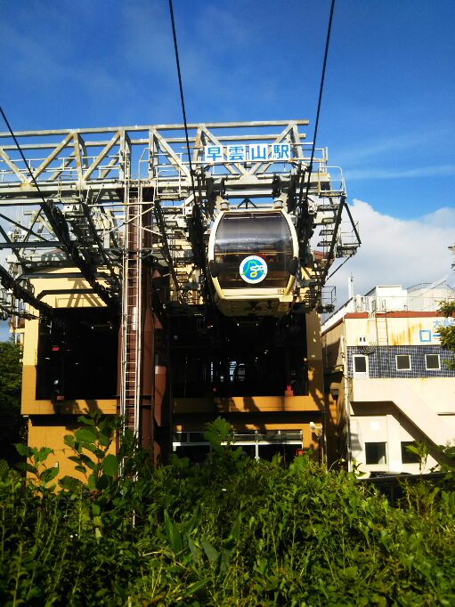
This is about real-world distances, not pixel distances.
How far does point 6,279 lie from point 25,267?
206cm

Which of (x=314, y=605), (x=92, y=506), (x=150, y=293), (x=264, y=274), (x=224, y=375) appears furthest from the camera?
(x=224, y=375)

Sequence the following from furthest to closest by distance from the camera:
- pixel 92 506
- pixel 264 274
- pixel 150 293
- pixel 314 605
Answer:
pixel 150 293 > pixel 264 274 > pixel 92 506 > pixel 314 605

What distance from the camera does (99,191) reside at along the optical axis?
60.7 ft

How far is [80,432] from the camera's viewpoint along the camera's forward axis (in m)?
4.76

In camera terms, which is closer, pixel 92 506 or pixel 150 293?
pixel 92 506

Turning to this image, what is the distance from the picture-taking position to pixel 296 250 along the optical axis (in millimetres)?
15867

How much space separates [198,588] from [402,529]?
64.6 inches

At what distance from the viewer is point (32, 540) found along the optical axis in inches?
141

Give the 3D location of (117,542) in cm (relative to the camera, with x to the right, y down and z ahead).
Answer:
(-75, 163, 404)

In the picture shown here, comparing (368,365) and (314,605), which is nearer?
(314,605)

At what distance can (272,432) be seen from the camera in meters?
28.3

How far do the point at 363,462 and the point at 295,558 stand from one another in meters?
25.9

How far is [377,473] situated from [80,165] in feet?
58.0

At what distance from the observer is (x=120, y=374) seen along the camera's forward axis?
18.1 meters

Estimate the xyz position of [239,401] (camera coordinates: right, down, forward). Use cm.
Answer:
(58, 461, 2778)

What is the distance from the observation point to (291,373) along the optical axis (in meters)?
31.2

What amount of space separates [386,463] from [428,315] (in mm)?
7740

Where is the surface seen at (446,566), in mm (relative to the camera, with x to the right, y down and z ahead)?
(1372, 1648, 3715)

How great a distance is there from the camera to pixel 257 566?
405cm

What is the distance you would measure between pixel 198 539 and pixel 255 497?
3.69 ft

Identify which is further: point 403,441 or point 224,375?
point 224,375

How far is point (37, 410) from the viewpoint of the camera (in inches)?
1076
